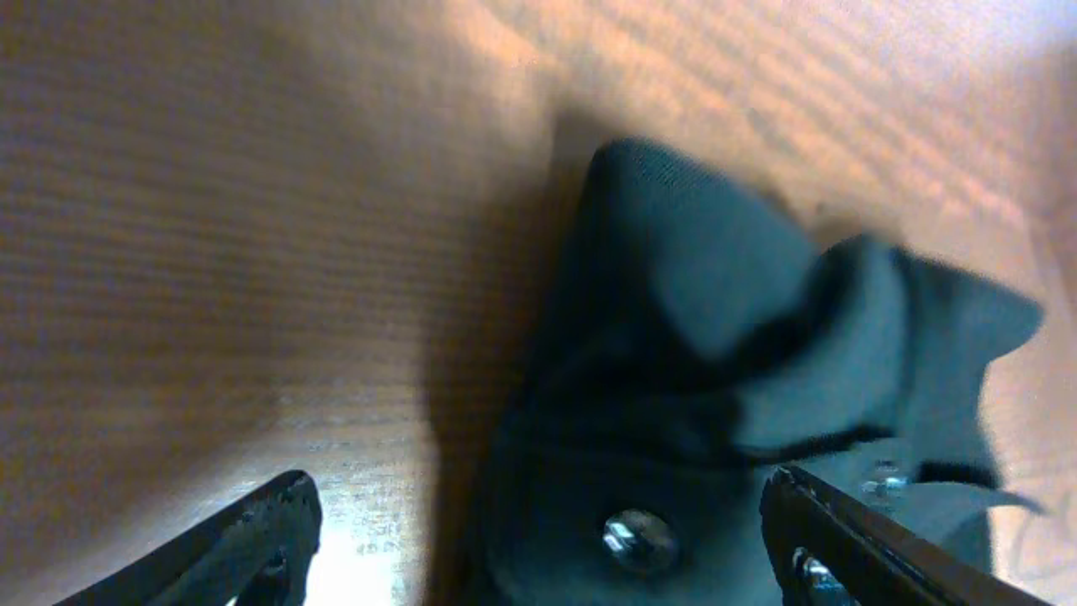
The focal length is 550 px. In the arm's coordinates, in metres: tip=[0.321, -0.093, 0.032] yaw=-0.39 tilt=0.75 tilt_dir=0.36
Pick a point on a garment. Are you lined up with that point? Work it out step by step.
Garment: pixel (742, 352)
Where the gripper would land if lowered straight down: (437, 449)
Error right in the image: about 0.054 m
Error up in the image: about 0.024 m
Image right, in the arm's axes = (cos(yaw), sin(yaw)) = (cos(-0.39), sin(-0.39)) = (0.925, -0.380)
Image up, in the arm's axes = (-sin(yaw), cos(yaw)) = (0.380, 0.925)
Move = error right * image right + error up * image up = 0.054 * (0.925, -0.380) + 0.024 * (0.380, 0.925) = (0.059, 0.002) m
Goal = tip + move = (0.321, -0.093) + (0.059, 0.002) = (0.380, -0.091) m
Distance to move = sqrt(0.059^2 + 0.002^2) = 0.059 m
Lined up (within 0.02 m)? 0.059 >= 0.02, so no
